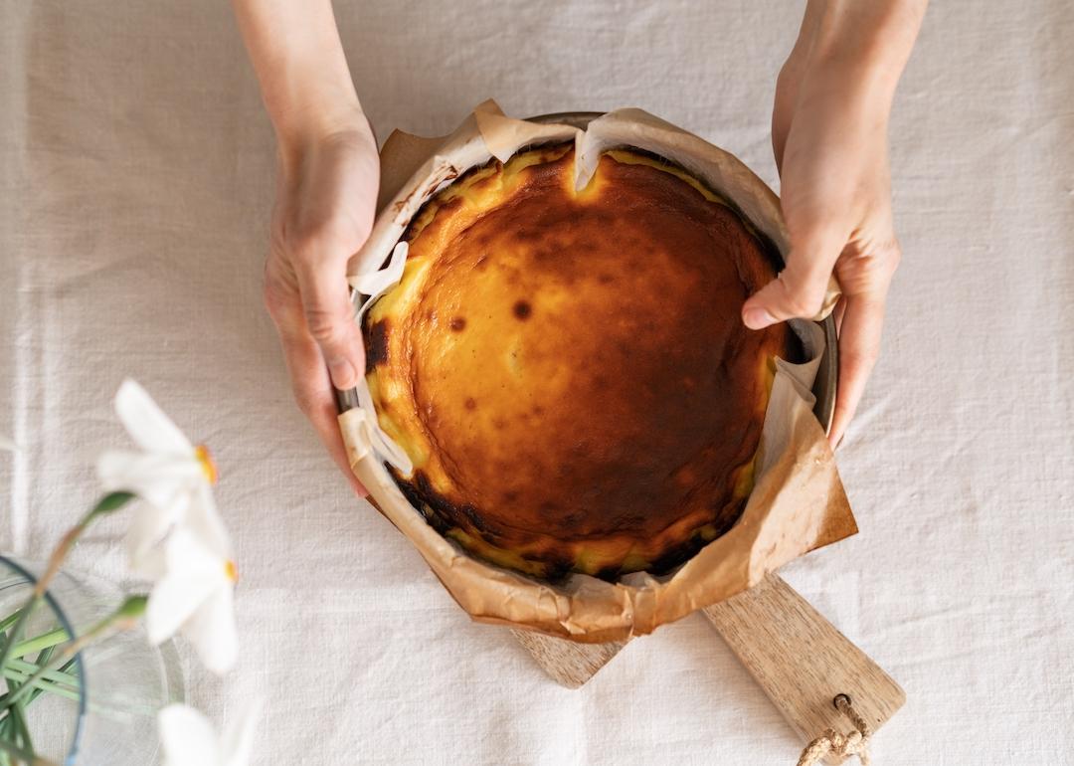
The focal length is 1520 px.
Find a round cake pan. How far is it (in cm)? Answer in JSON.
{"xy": [826, 326], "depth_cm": 64.4}
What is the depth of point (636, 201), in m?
0.695
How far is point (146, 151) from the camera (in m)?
0.735
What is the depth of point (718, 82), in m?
0.750
